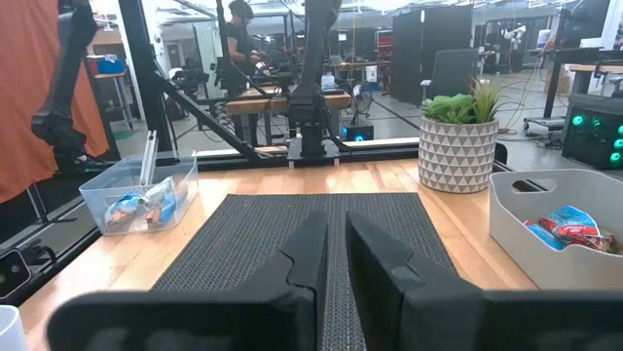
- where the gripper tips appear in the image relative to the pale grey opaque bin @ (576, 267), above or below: above
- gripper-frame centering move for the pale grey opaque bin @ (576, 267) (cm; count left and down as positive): -22.6, 11.9
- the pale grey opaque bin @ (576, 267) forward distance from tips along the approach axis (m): 0.135
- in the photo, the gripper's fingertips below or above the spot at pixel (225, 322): above
